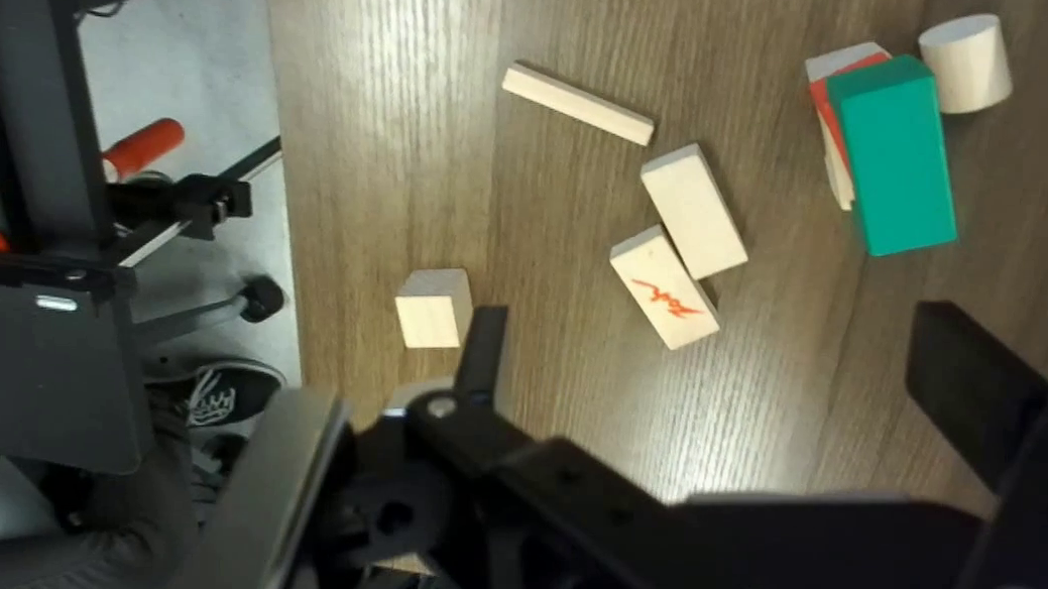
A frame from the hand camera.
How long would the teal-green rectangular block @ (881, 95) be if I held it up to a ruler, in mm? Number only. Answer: 65
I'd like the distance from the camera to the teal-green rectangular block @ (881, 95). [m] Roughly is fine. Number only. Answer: 0.24
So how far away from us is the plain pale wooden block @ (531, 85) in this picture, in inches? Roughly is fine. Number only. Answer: 13
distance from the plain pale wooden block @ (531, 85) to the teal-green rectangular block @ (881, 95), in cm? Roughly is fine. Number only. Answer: 15
